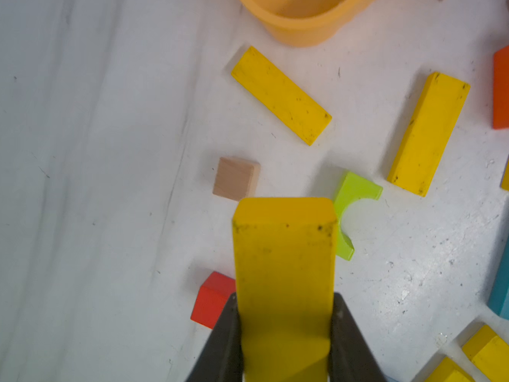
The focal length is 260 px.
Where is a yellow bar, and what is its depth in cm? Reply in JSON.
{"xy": [285, 230], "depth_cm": 7.0}
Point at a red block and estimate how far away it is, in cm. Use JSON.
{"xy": [219, 286], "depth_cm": 21.7}
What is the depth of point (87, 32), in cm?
24.2
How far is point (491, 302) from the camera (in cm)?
21.3
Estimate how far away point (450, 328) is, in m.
0.221
